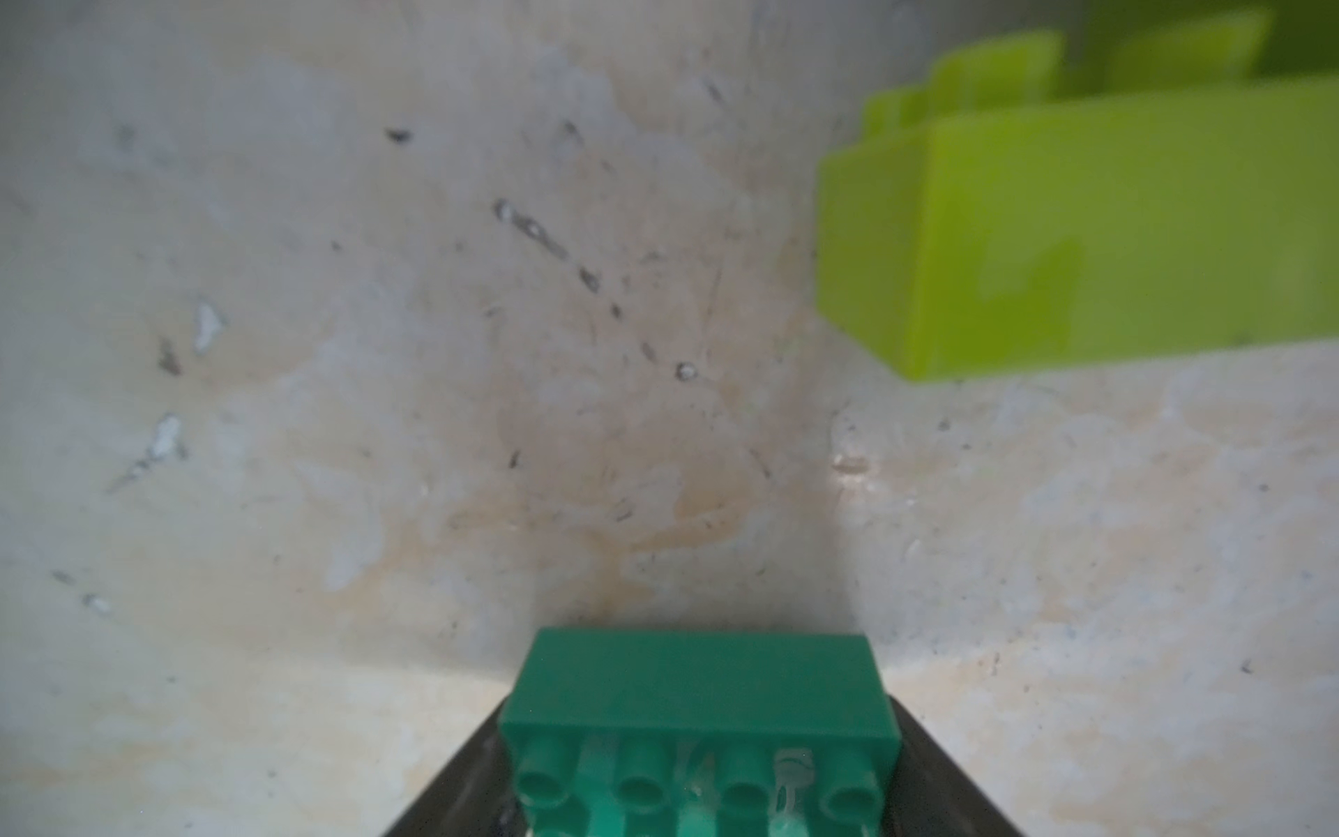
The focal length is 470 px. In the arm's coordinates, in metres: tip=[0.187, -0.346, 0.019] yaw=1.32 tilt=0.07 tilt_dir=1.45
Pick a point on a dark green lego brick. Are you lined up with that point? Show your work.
Dark green lego brick: pixel (699, 681)
Spot straight below the gripper: (687, 709)
Error right in the picture ≈ 0.001 m
Error up in the picture ≈ 0.020 m
Picture right, in the arm's axes = (cos(yaw), sin(yaw)) = (cos(1.32), sin(1.32)) = (0.248, 0.969)
Picture up, in the arm's axes = (-sin(yaw), cos(yaw)) = (-0.969, 0.248)
Move = error right × picture right + error up × picture up = 0.001 × (0.248, 0.969) + 0.020 × (-0.969, 0.248) = (-0.019, 0.006) m
Goal = tip + move = (0.187, -0.346) + (-0.019, 0.006) = (0.168, -0.340) m
Distance to move = √((-0.019)² + 0.006²) = 0.01992 m
Lined up (within 0.02 m)? 0.01992 < 0.02, so yes
